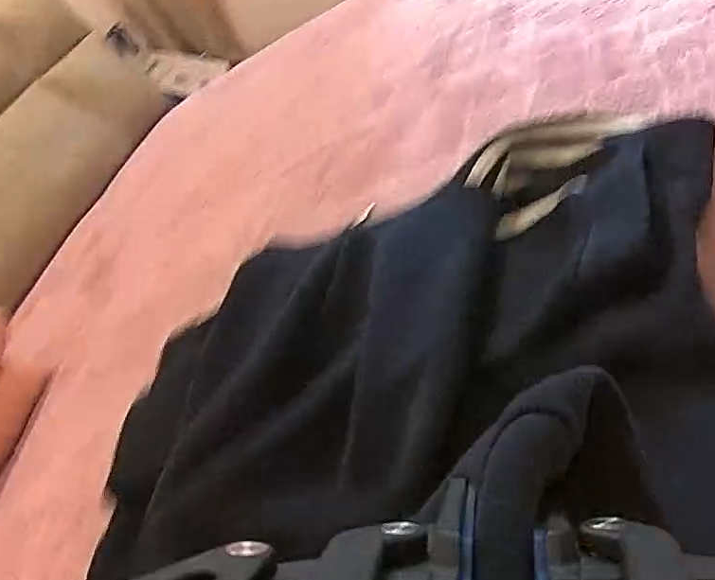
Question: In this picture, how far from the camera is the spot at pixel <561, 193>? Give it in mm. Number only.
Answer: 429

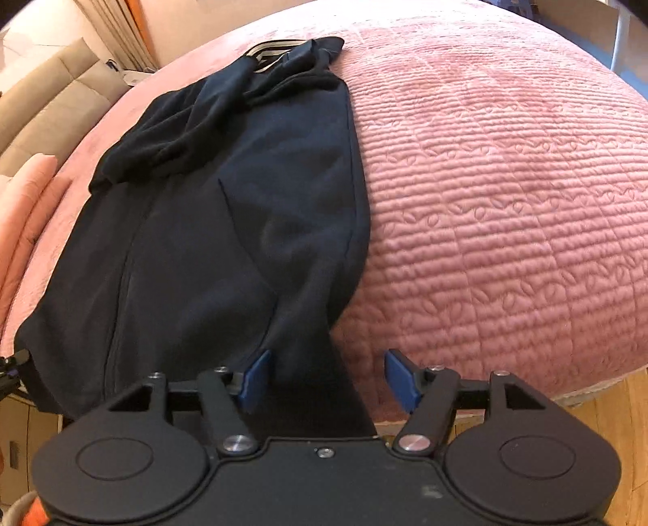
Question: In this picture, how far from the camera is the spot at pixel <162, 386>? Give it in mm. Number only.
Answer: 76

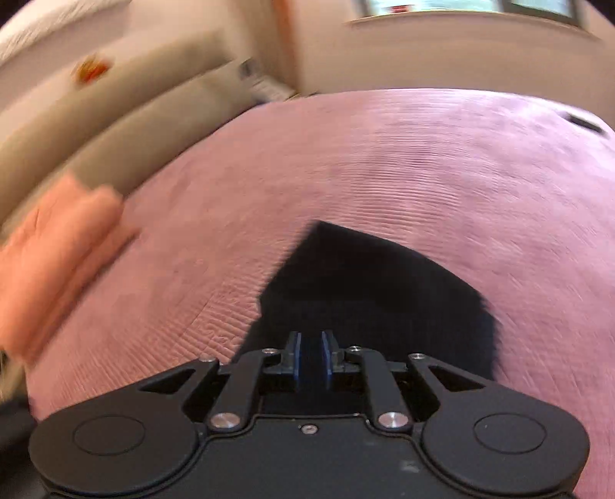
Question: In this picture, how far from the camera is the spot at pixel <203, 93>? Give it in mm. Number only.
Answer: 1293

